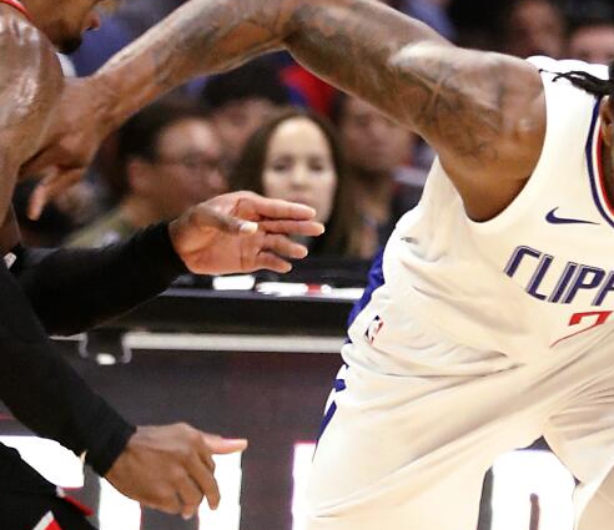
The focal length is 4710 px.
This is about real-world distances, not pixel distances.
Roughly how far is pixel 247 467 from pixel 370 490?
8.30 ft

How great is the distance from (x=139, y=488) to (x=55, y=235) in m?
8.84

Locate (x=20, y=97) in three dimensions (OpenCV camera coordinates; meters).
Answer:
(-0.42, -0.25, 6.94)

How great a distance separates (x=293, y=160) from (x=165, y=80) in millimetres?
5596

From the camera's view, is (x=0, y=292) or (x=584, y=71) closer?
(x=0, y=292)

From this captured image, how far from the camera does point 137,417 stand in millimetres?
11337

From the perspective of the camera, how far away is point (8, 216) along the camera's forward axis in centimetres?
756

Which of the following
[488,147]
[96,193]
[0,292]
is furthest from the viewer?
[96,193]

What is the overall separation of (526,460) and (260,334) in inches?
29.4

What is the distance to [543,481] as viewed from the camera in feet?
38.2

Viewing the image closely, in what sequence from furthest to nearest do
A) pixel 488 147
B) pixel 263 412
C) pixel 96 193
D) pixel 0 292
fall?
pixel 96 193
pixel 263 412
pixel 488 147
pixel 0 292

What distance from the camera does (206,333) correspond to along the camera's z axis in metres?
11.4

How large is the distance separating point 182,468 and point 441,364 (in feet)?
7.67

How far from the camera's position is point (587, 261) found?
317 inches

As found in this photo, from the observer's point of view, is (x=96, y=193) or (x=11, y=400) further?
(x=96, y=193)

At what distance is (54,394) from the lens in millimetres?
6560

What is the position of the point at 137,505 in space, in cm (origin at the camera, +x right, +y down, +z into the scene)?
(-41, 58, 1133)

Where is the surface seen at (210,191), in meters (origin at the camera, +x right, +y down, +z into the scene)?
(-0.28, -0.21, 13.66)

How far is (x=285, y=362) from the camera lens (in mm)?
11487

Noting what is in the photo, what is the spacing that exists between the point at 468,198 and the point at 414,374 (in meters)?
0.69

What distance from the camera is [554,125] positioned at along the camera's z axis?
7966mm

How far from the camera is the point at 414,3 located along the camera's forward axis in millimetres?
19813
